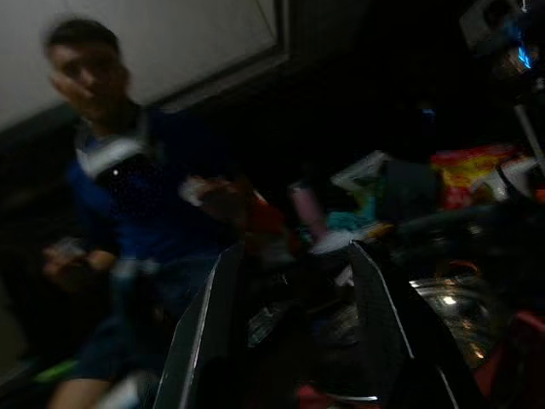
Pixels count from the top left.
> Tell me the distance from the viewpoint to the person near x=110, y=179. Report lengths in cm.
~86.8 cm
> Along the viewing direction, how far away is the point at x=128, y=29? Report lengths in cm.
~86.1 cm
> How far is the point at x=152, y=246 from where the picture was taken? Report lengths in cm.
~88.3 cm
